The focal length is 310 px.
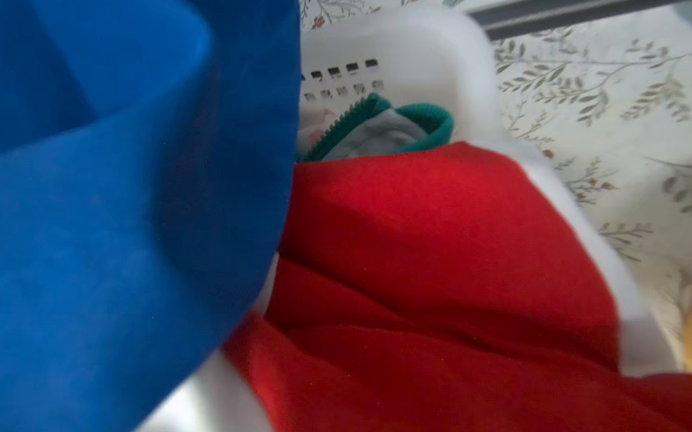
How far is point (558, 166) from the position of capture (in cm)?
21.3

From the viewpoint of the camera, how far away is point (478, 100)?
0.419 ft

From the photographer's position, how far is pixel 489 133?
124mm

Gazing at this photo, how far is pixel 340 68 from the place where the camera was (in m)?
0.164

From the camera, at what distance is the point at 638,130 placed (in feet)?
0.667

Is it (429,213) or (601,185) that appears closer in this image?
(429,213)

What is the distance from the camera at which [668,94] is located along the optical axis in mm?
202

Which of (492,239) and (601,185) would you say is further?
(601,185)

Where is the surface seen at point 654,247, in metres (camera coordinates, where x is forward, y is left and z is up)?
(0.192, -0.170, -0.016)

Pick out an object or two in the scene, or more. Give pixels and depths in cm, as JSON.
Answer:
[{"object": "teal jacket", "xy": [410, 121], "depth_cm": 14.5}, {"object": "white basket", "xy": [410, 42], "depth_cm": 14.5}]

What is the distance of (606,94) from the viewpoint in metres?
0.211

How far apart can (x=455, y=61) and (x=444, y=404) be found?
0.394 feet

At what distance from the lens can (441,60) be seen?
0.140 m

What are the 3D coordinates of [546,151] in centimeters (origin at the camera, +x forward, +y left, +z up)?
(21.6, -12.8, 3.9)

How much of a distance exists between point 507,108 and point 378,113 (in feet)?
0.400

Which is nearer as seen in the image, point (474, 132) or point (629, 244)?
point (474, 132)

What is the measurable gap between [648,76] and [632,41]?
0.024 m

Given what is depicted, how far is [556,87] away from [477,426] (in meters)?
0.220
